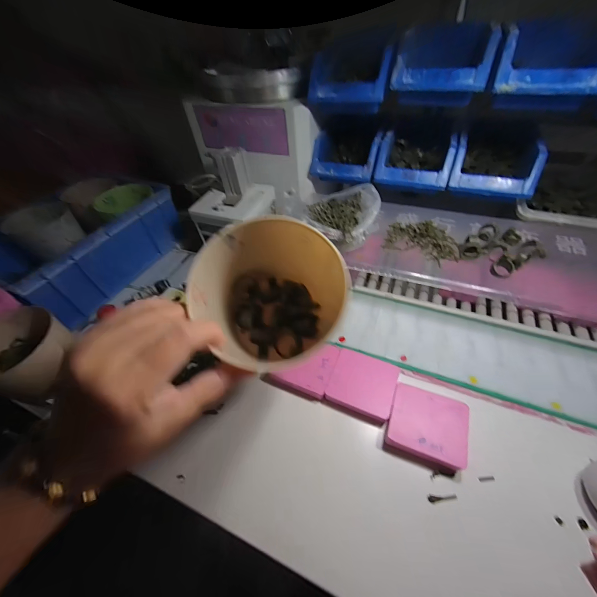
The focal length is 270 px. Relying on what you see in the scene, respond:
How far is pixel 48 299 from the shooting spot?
435 mm

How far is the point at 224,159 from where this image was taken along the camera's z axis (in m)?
0.501

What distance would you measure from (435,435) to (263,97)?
626 mm

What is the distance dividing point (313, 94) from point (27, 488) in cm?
56.2

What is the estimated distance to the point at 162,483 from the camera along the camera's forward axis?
325 mm

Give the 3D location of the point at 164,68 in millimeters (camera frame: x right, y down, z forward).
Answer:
(-394, -679, 792)

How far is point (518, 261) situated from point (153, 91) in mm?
1053

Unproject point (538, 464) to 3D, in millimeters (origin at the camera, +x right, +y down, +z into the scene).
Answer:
(284, 197, 318)

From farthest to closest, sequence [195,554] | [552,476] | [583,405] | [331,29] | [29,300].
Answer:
[195,554]
[331,29]
[29,300]
[583,405]
[552,476]

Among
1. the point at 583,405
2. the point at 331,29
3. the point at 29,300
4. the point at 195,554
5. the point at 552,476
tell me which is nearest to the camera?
the point at 552,476

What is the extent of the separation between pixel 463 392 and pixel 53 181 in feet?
4.185

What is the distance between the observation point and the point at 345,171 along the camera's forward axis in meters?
0.520

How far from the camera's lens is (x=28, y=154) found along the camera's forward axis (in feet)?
2.955

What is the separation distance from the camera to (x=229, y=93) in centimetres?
52.7

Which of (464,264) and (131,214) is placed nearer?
(464,264)

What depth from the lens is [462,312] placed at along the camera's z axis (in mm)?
457

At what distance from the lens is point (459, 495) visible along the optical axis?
11.94 inches

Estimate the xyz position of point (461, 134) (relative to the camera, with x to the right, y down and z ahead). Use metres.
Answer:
(0.286, -0.288, 0.473)

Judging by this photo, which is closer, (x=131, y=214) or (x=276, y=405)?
(x=276, y=405)

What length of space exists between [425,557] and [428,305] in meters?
0.337

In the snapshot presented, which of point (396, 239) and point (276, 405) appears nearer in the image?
point (276, 405)

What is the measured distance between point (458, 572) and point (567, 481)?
164 mm

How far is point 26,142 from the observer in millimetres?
893
